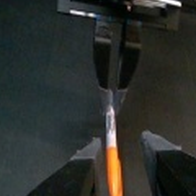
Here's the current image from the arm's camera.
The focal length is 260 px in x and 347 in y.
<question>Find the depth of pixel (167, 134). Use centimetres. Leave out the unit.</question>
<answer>42.8</answer>
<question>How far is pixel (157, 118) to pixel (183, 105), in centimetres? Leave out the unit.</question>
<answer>6.5</answer>
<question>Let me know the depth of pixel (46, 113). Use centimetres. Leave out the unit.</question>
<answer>41.6</answer>
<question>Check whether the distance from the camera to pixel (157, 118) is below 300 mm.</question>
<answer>Nope</answer>
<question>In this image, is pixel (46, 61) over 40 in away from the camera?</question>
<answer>Nope</answer>
